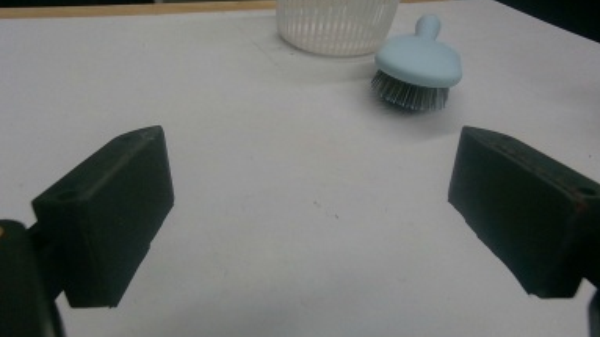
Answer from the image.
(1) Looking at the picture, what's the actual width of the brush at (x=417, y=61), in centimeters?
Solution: 7.3 centimeters
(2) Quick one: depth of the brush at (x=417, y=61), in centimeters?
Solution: 26.9 centimeters
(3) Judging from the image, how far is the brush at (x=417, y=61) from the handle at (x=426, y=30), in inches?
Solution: 3.1 inches
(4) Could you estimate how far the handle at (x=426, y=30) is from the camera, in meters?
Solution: 0.324 meters
